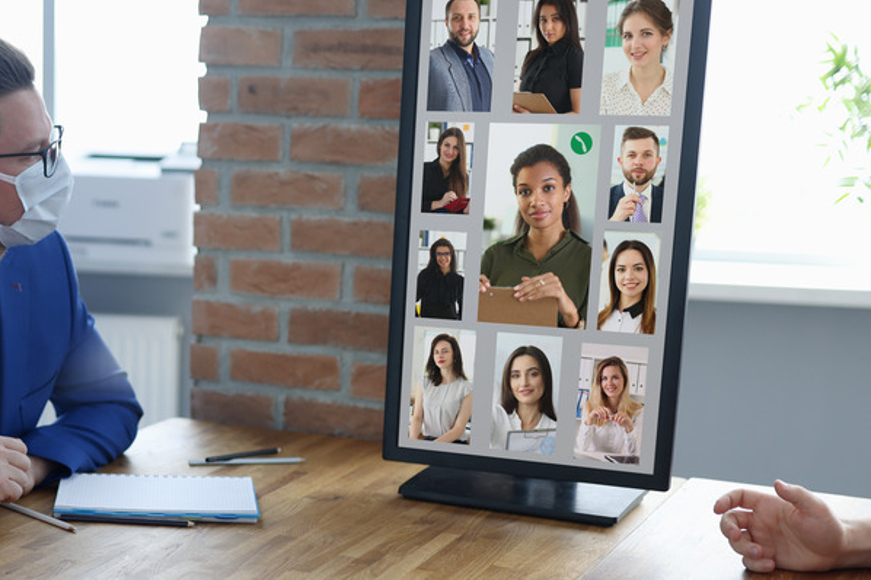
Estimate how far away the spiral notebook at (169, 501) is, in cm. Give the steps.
Opposite edges: (56, 496), (257, 500)
Real span ≈ 25.5 cm
Span in the image = √((257 - 56)² + (500 - 496)²) = 201 px
Focal length ≈ 1000 px
Distance = focal length × real span / span in the image = 1000 × 25.5 / 201 = 126.9 cm
